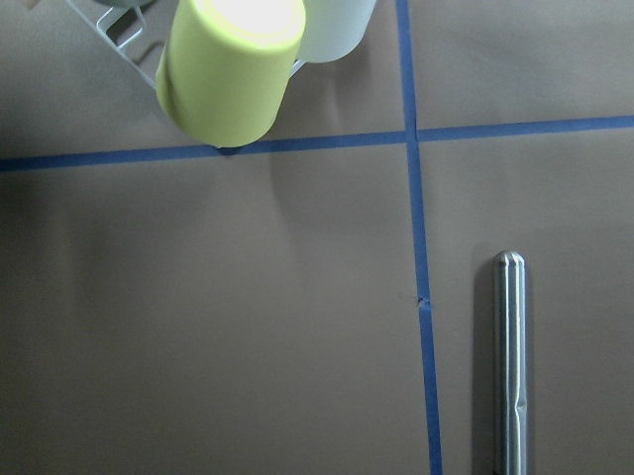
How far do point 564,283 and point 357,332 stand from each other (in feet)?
0.556

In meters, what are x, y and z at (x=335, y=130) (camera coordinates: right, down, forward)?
(0.014, -0.087, 0.363)

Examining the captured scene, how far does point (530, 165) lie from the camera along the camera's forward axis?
0.366 meters

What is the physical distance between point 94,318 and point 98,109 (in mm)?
163

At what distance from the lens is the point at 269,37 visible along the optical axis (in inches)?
8.20

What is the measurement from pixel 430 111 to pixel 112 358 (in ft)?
1.039

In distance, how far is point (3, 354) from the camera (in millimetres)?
358

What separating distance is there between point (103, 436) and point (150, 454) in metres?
0.039

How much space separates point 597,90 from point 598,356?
0.214m

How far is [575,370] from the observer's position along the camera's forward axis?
1.207 ft

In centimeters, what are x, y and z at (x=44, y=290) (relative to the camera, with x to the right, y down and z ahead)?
(-21.3, 3.9, 35.8)

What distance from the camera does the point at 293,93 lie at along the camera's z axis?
1.187 feet

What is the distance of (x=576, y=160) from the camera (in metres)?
0.367

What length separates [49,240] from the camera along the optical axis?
35.8 centimetres

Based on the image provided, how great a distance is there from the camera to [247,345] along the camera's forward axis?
363 millimetres

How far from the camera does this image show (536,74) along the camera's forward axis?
36.6 centimetres

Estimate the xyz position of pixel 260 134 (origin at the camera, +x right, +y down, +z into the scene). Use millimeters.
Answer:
(-34, -62, 271)

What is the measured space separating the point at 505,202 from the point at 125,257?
30.3 centimetres
